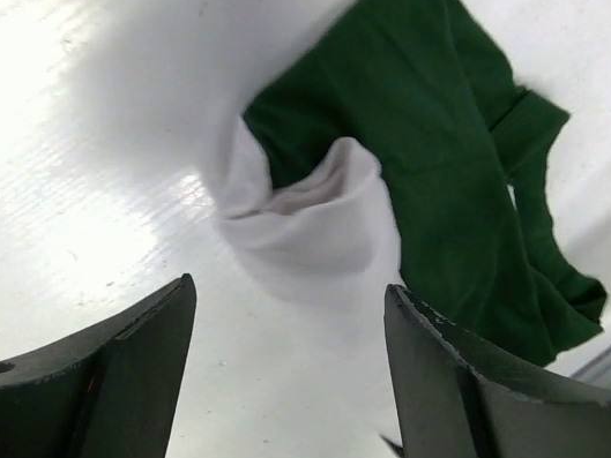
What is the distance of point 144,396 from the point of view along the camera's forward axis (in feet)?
0.339

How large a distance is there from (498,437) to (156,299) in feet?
0.296

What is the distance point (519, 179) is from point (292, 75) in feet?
0.482

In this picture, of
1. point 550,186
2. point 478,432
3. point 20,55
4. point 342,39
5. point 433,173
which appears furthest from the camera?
point 550,186

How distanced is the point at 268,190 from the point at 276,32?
0.067 metres

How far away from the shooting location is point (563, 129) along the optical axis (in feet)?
0.840

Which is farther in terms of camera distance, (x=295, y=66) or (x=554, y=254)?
(x=554, y=254)

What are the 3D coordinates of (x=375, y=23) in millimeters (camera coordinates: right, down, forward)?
(30, -86, 190)

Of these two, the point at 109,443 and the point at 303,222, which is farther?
the point at 303,222

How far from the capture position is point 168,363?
120 mm

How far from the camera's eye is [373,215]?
0.221m

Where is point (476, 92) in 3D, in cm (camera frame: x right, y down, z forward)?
(8.5, -6.8, 22.4)

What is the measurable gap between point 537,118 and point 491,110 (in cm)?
2.9

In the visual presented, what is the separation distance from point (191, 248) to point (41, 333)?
0.260ft

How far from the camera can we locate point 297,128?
7.95 inches

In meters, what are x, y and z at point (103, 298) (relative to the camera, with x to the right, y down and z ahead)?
(-0.094, 0.032, 0.209)

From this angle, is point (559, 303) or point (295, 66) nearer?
point (295, 66)

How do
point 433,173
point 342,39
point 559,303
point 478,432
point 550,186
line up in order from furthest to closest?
point 559,303 → point 550,186 → point 433,173 → point 342,39 → point 478,432

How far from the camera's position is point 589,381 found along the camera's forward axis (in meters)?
0.390

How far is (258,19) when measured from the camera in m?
0.179

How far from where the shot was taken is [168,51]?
173 millimetres

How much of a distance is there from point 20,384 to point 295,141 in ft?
0.521

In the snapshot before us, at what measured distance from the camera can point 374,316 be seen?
0.269m
